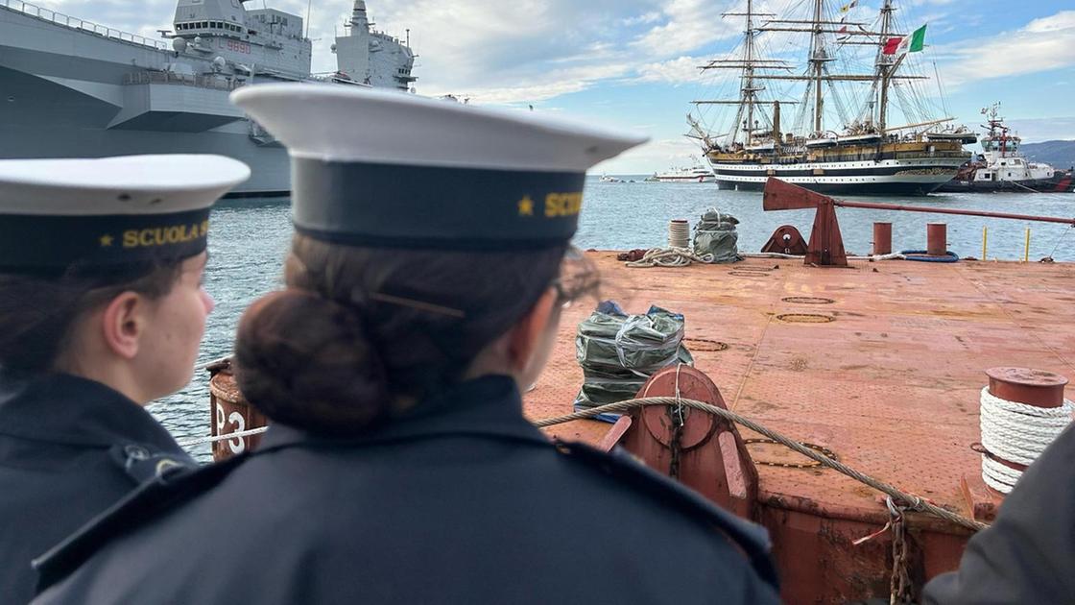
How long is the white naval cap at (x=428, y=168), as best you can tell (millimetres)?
270 millimeters.
